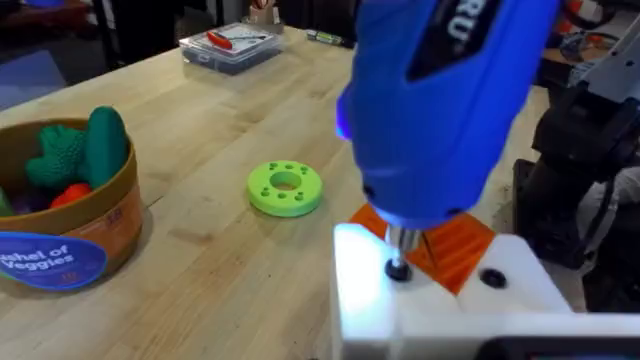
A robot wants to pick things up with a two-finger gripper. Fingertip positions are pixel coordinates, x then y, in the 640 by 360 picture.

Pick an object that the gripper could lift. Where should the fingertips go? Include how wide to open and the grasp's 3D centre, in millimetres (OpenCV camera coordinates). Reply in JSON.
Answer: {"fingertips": [[278, 229], [284, 187]], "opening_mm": 73, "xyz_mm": [-40, 27, 418]}

